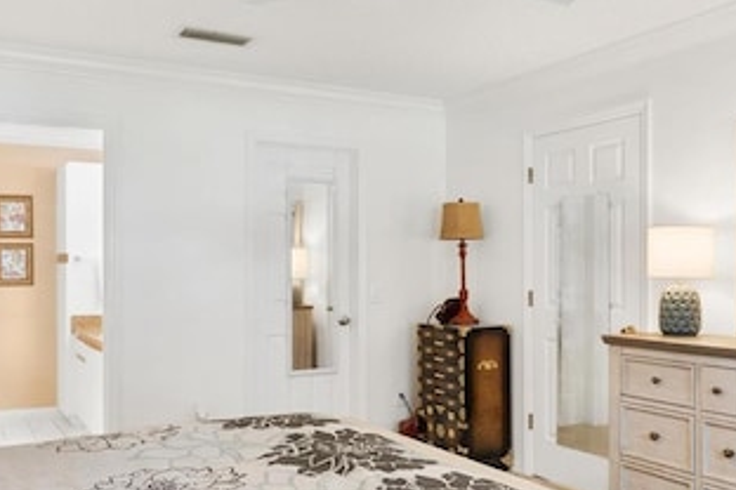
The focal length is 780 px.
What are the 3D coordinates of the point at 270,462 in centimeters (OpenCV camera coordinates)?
(-27, 60, 210)

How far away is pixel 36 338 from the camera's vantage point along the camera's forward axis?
6609mm

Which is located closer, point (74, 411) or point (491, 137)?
point (491, 137)

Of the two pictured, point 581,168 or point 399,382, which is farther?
point 399,382

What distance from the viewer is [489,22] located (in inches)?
152

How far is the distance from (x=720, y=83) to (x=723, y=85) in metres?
0.02

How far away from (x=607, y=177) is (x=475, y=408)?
5.36 feet

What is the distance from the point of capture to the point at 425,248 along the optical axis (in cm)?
553

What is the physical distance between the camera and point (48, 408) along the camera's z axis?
261 inches

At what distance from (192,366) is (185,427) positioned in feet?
7.29

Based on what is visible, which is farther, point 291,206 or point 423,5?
point 291,206

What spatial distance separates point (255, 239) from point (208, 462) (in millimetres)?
2939

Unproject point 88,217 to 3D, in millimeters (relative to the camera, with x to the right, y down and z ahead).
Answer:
(-2272, -208, 6392)

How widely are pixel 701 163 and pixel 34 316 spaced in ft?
17.6

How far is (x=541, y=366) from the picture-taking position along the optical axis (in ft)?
15.7

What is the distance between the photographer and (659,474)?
3.34m

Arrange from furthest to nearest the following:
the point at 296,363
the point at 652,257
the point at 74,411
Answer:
the point at 74,411 → the point at 296,363 → the point at 652,257

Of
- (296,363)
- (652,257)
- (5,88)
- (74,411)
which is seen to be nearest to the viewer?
(652,257)

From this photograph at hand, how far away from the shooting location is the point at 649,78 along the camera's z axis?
407 centimetres

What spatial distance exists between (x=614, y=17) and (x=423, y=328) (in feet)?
7.67

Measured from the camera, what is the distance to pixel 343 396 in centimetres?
522

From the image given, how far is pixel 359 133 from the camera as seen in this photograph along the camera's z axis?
17.5ft

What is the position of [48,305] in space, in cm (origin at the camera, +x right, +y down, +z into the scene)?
(-272, 52, 666)
